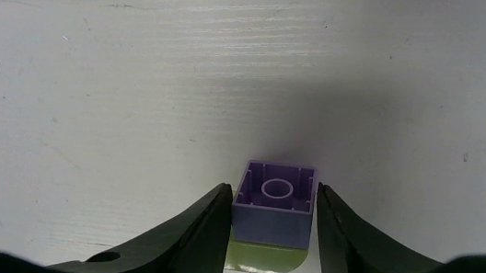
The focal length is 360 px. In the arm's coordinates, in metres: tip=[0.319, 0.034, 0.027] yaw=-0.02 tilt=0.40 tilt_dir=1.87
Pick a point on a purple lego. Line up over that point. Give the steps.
Purple lego: pixel (273, 201)
Where the gripper would land: (274, 192)
Offset right in the picture ≈ 0.001 m
Offset up in the picture ≈ 0.001 m
Picture right, in the arm's axes = (cos(yaw), sin(yaw)) = (cos(-0.02), sin(-0.02)) = (1.000, -0.020)
Picture up, in the arm's axes = (-sin(yaw), cos(yaw)) = (0.020, 1.000)
Move = offset right · picture right + offset up · picture up = 0.001 · (1.000, -0.020) + 0.001 · (0.020, 1.000) = (0.001, 0.001) m
Target = tip + move = (0.319, 0.034) + (0.001, 0.001) = (0.320, 0.035) m
Length of the move = √(0.001² + 0.001²) = 0.001 m
Already lined up (within 0.02 m)? 0.001 < 0.02, so yes
